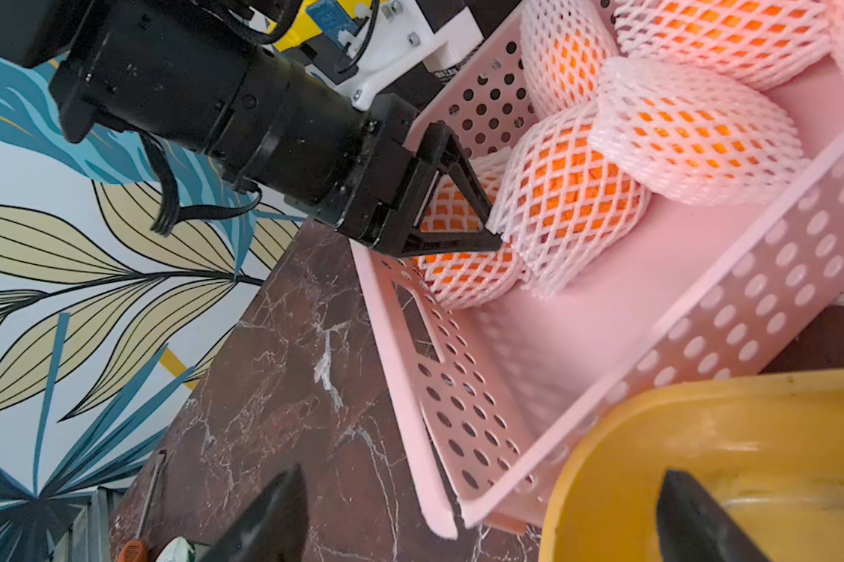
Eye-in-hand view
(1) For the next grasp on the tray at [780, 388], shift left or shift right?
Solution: right
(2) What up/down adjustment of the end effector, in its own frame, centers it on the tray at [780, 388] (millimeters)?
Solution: 21 millimeters down
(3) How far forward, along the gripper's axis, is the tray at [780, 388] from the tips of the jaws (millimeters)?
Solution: 47 millimeters
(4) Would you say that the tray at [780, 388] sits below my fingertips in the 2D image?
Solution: no
